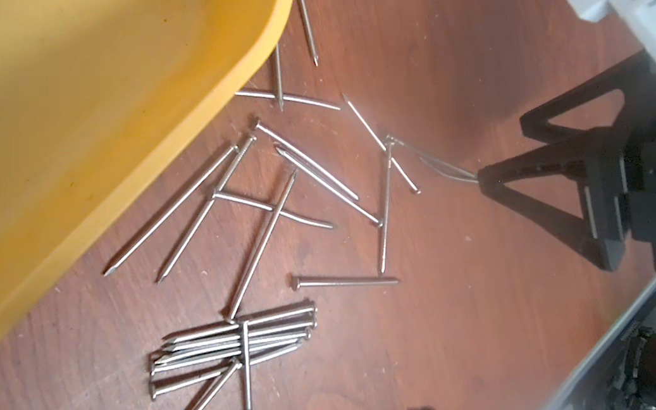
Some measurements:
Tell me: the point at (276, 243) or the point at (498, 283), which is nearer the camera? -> point at (276, 243)
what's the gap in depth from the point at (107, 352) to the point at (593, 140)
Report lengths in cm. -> 3.0
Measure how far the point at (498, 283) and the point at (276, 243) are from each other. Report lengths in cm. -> 17.8
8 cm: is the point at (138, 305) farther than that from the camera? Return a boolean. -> true
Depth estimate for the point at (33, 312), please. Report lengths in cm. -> 16.6
